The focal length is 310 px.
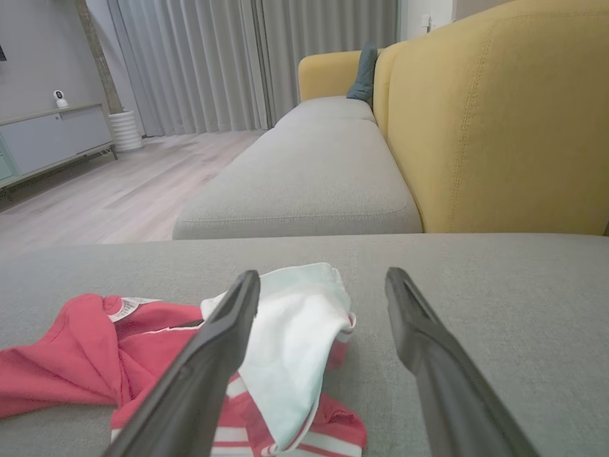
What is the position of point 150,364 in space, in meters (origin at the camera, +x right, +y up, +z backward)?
(-0.134, -0.117, -0.265)

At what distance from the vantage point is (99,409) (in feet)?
0.809

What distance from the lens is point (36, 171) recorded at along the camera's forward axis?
2.252 meters

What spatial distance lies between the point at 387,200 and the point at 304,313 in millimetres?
498

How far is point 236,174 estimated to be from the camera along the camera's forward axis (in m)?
0.864

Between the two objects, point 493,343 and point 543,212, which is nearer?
point 493,343

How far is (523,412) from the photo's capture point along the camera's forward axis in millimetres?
203

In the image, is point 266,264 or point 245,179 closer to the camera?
point 266,264

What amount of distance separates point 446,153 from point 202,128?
12.797 ft

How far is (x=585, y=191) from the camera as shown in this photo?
0.497m

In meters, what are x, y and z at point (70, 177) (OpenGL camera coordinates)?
(-1.904, 0.413, -2.613)

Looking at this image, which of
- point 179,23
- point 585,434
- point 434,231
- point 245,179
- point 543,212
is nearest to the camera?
point 585,434

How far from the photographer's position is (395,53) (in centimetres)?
150.3

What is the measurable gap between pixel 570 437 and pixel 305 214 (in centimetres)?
53.6

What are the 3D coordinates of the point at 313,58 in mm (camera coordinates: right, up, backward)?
(81, 1433, -2731)

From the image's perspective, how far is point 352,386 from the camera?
0.237 meters

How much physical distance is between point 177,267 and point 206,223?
0.876ft

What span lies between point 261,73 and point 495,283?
12.303ft

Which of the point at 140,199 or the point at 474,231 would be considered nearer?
the point at 474,231

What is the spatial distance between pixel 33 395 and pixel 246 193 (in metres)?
0.548

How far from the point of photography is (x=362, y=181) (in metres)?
0.747

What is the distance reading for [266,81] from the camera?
3.649 m

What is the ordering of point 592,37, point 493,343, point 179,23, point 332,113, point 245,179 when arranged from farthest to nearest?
point 179,23 > point 332,113 > point 245,179 > point 592,37 > point 493,343
